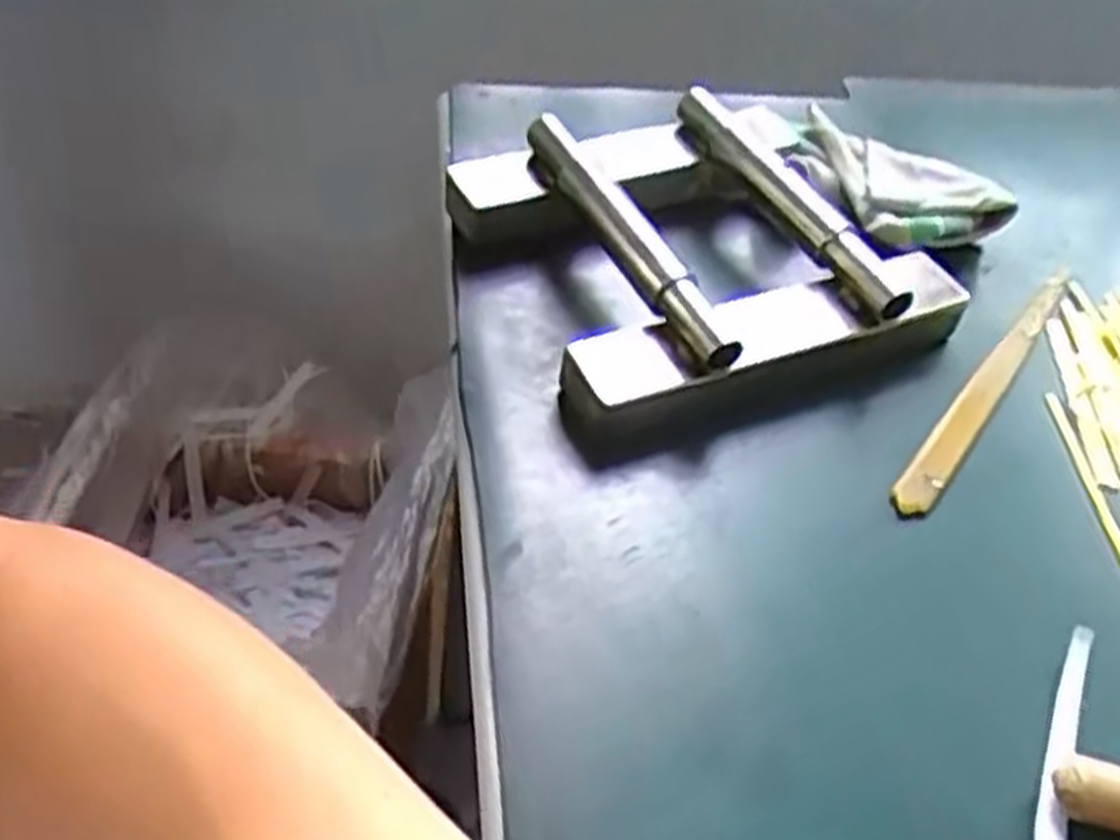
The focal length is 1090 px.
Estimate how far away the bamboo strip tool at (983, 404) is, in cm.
51.7
